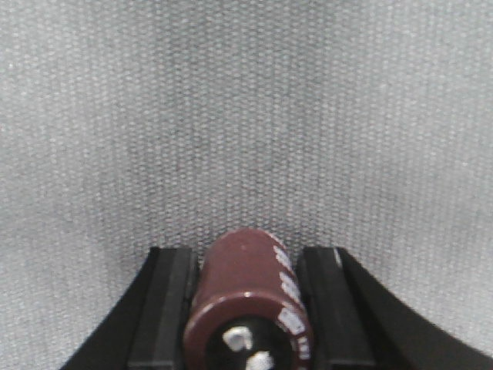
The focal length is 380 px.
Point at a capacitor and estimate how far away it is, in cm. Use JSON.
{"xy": [249, 324], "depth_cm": 8.2}
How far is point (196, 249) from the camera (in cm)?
12.9
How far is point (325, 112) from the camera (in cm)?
11.9
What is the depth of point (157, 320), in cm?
8.4
